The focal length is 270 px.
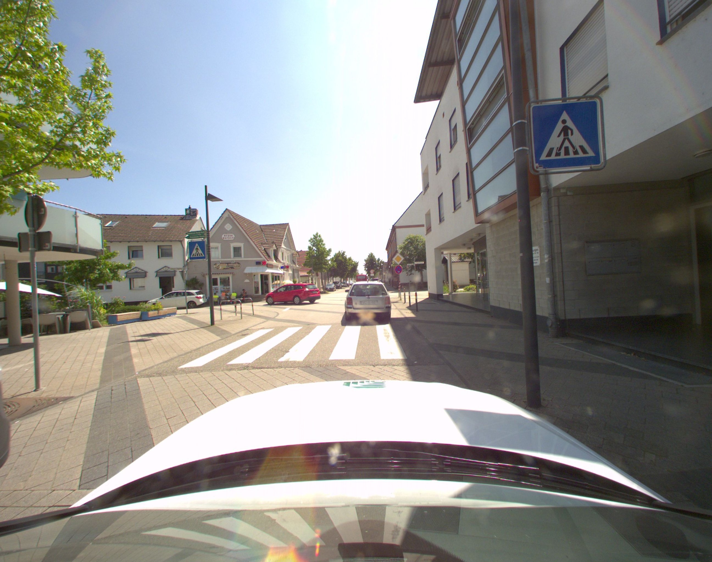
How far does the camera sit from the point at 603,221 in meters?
5.68

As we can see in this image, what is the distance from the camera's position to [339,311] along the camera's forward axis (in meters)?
13.0

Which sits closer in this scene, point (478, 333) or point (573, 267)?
point (573, 267)

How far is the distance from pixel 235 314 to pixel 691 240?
54.2 ft

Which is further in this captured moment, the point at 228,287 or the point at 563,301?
the point at 228,287

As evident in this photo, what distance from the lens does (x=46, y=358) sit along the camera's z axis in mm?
1972

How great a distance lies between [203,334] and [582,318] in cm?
1047

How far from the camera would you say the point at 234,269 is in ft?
87.9

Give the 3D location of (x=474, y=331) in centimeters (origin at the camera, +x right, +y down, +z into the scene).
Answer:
(293, 133, 687)

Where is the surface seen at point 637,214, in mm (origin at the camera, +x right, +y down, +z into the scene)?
(5851, -1354, 5645)

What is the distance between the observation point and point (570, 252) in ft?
18.7

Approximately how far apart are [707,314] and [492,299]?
4.37m

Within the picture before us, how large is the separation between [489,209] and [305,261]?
35841 millimetres

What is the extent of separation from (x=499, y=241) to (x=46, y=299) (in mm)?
20251

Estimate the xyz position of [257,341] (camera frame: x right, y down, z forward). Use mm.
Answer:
(-2758, 1639, 7127)

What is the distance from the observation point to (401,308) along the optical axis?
43.9ft

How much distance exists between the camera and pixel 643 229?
5.67 meters

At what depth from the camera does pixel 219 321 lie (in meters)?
11.8

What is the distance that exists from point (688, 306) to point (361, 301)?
772 cm

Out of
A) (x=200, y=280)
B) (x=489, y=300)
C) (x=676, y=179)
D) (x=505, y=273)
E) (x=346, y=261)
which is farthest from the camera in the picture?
(x=346, y=261)

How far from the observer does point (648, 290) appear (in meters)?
5.68

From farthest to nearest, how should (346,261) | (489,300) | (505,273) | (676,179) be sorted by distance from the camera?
(346,261) > (489,300) > (505,273) > (676,179)
